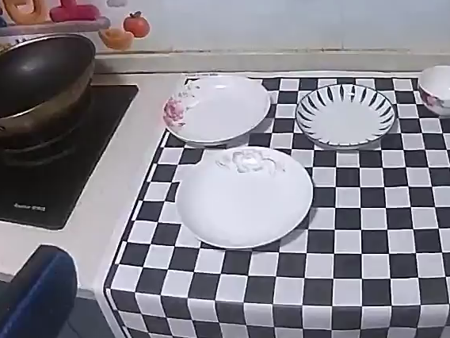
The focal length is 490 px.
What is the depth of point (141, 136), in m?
0.88
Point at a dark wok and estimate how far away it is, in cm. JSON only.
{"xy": [25, 83], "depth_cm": 94.6}
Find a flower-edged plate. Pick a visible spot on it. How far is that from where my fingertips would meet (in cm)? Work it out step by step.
Where the fingertips would meet: at (267, 230), depth ~ 13.1 cm
Flower-edged plate: at (217, 109), depth ~ 94.4 cm
Ahead = object depth - fingertip depth = 94.4 - 13.1 = 81.3 cm
Right of the fingertips ~ -9.9 cm
Down from the fingertips ~ -2.4 cm
Total distance = sqrt(ahead**2 + right**2 + down**2) = sqrt(81.3**2 + (-9.9)**2 + (-2.4)**2) = 81.9 cm
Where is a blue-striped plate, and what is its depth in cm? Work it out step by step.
Pixel: (346, 117)
Opposite edges: (295, 116), (396, 116)
Size in the image = 396 - 295 = 101 px
Physical size ~ 18.8 cm
Distance = focal length * physical size / size in the image = 490 * 18.8 / 101 = 91.2 cm
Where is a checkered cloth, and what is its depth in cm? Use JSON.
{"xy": [398, 242], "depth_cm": 66.2}
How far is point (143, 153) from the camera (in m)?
0.84
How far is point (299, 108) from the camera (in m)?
0.92
